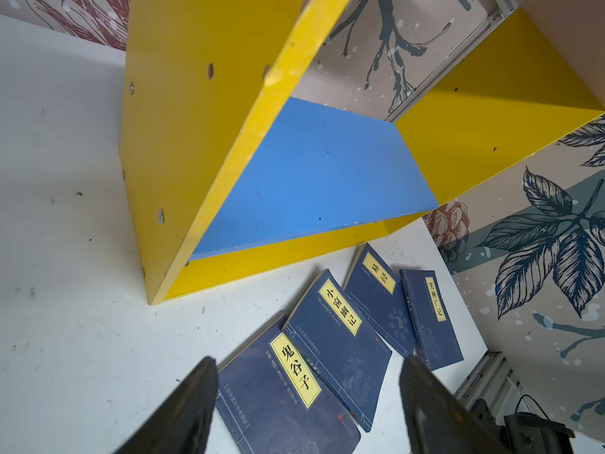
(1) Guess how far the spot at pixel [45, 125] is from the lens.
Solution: 31.6 centimetres
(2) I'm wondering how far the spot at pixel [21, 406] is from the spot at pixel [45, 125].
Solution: 28.4 centimetres
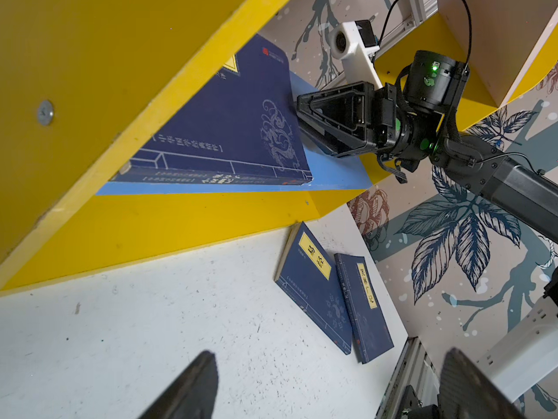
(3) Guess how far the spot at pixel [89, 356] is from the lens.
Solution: 25.0 centimetres
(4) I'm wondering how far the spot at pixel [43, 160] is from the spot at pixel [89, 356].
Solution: 15.8 centimetres
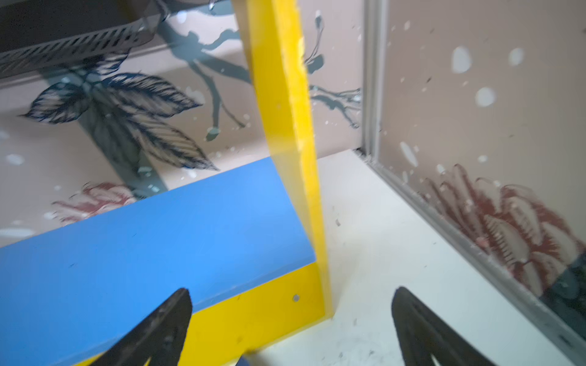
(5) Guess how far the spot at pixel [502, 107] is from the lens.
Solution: 26.3 centimetres
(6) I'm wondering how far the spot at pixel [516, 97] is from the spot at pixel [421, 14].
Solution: 19.3 centimetres
